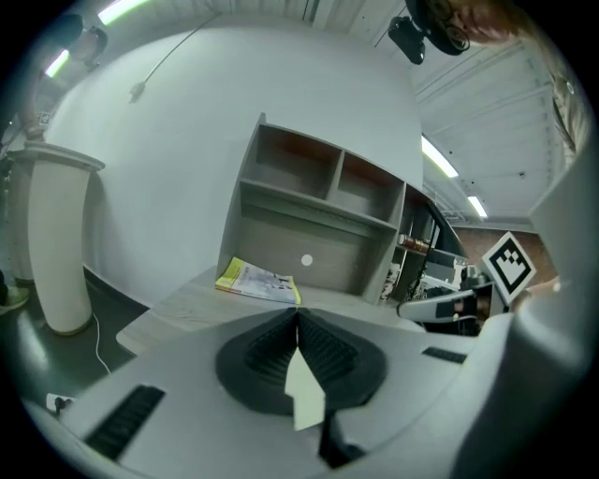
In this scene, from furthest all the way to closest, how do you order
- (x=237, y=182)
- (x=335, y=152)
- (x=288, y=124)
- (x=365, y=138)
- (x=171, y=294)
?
(x=365, y=138) > (x=288, y=124) > (x=335, y=152) > (x=237, y=182) > (x=171, y=294)

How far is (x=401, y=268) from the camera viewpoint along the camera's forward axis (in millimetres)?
675

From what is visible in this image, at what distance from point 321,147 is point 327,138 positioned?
191 mm

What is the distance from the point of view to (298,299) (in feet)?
1.361

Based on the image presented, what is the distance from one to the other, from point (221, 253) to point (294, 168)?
0.422 metres

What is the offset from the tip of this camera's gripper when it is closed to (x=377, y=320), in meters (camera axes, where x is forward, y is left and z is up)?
(0.287, -0.259, -0.219)

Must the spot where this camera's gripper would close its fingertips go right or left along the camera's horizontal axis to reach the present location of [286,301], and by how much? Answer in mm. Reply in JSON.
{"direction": "left", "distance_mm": 40}

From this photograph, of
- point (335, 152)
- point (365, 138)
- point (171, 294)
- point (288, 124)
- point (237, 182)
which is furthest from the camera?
point (365, 138)

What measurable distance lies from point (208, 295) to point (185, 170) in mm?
523

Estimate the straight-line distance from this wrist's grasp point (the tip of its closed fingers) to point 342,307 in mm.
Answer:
425

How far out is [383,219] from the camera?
59.4cm

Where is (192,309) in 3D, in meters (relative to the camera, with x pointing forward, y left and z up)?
(0.246, 0.227, -0.152)

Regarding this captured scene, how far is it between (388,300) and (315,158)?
2.464 feet

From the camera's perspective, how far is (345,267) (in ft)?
2.052

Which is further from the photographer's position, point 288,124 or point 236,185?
point 288,124

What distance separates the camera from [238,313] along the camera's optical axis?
11.48 inches

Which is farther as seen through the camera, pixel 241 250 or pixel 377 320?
pixel 241 250

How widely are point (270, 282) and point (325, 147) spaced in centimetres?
52.3

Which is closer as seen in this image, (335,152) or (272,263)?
(335,152)

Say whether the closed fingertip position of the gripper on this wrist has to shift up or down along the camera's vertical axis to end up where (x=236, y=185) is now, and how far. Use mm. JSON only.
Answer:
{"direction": "up", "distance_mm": 215}

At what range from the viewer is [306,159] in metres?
0.544

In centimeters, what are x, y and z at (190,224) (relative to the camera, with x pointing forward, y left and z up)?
(50.1, 44.0, 6.2)

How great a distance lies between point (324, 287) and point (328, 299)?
0.117 metres

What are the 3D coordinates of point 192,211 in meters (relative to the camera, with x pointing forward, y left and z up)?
(0.499, 0.431, 0.112)

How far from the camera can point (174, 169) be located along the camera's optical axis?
1.516 ft

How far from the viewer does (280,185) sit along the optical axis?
54.2 centimetres

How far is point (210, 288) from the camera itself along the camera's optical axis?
1.166 ft
